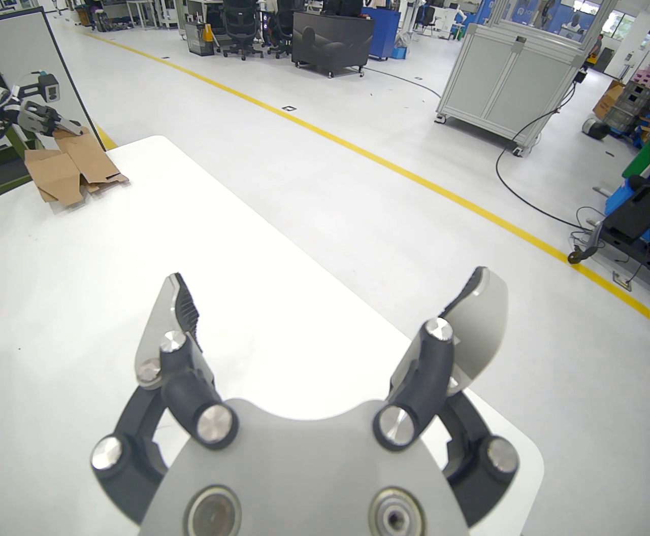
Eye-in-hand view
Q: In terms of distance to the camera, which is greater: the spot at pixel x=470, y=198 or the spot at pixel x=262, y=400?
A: spot at pixel x=470, y=198
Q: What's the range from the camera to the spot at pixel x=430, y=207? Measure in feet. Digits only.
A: 5.1
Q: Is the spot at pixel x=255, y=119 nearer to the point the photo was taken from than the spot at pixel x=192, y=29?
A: yes
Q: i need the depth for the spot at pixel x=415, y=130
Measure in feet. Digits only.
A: 7.6
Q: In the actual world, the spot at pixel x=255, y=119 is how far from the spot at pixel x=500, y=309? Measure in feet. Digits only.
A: 8.1
